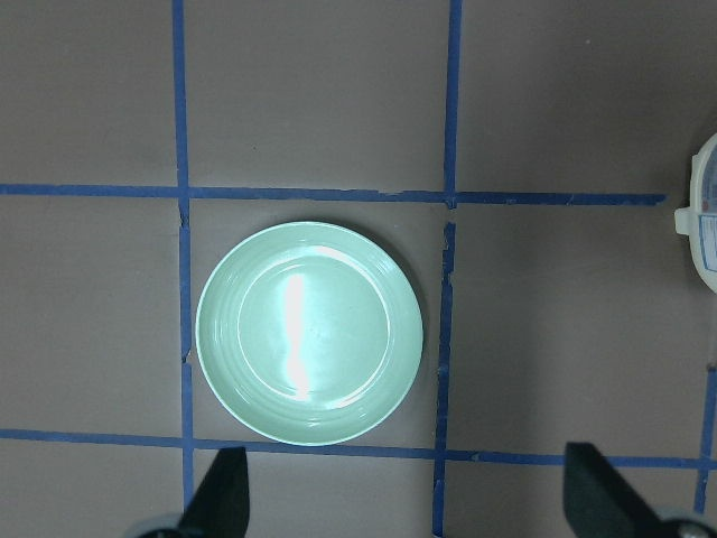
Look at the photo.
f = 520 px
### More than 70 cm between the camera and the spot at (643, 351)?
No.

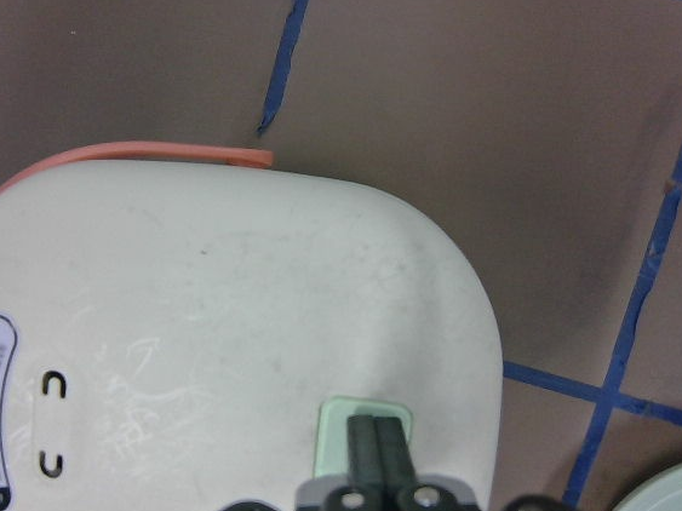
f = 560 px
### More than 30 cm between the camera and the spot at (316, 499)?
No.

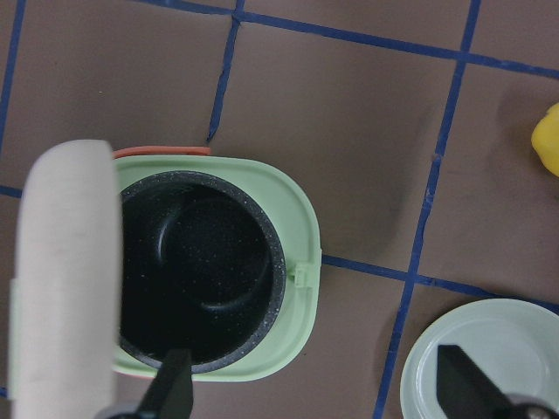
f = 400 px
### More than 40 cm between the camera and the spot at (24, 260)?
No.

